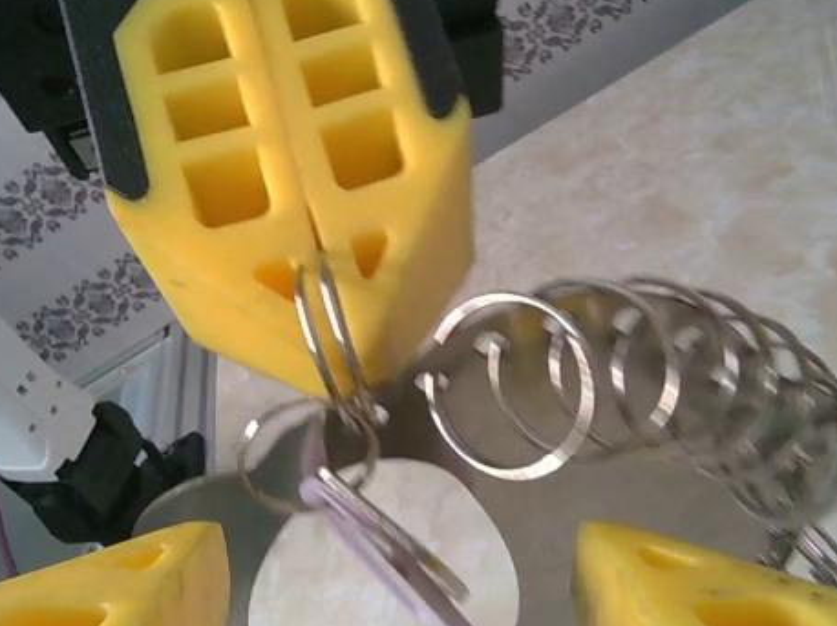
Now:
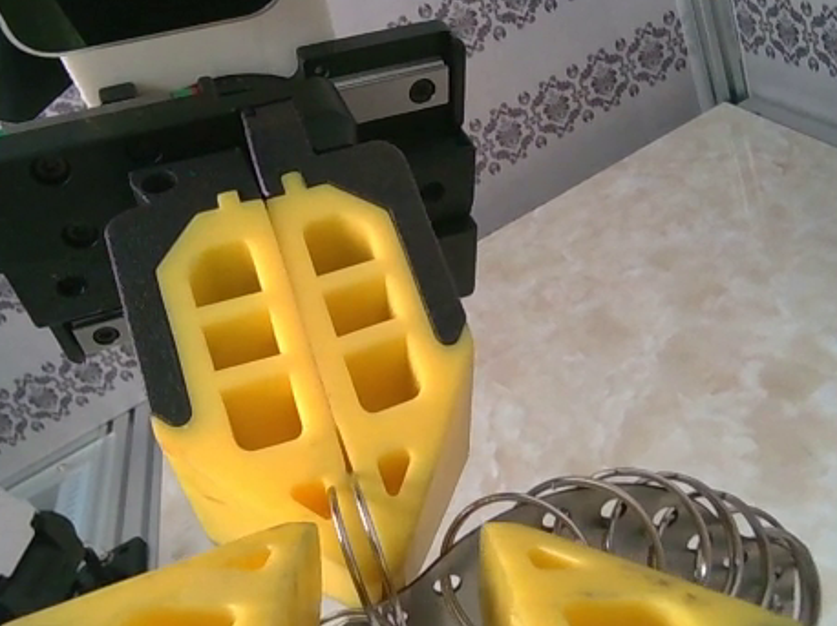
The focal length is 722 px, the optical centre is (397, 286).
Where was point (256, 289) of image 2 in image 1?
[225, 55]
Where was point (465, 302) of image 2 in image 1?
[514, 195]
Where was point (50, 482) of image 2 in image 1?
[113, 384]
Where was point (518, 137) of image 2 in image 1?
[570, 22]
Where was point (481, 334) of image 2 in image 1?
[531, 227]
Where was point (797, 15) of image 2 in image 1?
out of view
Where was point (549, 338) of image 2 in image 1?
[602, 227]
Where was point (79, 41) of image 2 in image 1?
moved
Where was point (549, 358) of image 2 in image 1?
[601, 247]
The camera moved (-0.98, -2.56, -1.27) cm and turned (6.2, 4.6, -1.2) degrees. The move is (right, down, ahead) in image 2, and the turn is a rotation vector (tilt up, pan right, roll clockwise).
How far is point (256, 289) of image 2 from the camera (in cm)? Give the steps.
Same point in image 1: (225, 55)
Lens distortion: small
Without the rotation = (225, 55) rotated by (-6.2, -4.6, 1.2) degrees = (172, 130)
Shift in y = 130 - 289 = -159 px
Pixels from centre = 130 - 286 = -156 px
Depth = (focal length * move down - pixels from centre * move ahead) / shift = (722 * (-2.56) - (-156) * (-1.27)) / (-159) = (-1848.32 - 198.12) / (-159) = -2046.44 / (-159) = 12.9 cm
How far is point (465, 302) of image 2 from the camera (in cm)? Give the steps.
Same point in image 1: (514, 195)
Lens distortion: small
Without the rotation = (514, 195) rotated by (-6.2, -4.6, 1.2) degrees = (455, 276)
Shift in y = 276 - 302 = -26 px
Pixels from centre = 276 - 286 = -10 px
Depth = (focal length * move down - pixels from centre * move ahead) / shift = (722 * (-2.56) - (-10) * (-1.27)) / (-26) = (-1848.32 - 12.7) / (-26) = -1861.02 / (-26) = 71.6 cm
